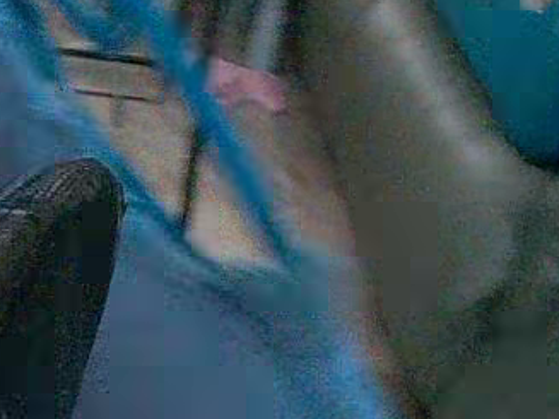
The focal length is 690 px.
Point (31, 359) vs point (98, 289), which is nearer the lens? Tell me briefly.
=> Point (31, 359), by the look of it.
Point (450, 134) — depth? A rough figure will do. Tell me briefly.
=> Looks like 85 cm.
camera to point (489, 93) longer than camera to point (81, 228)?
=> Yes
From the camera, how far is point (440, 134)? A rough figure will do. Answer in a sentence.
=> The camera is 86 cm from point (440, 134).
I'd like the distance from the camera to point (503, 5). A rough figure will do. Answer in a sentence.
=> Its depth is about 82 cm.
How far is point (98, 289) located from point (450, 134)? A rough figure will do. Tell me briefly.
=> Around 79 cm.
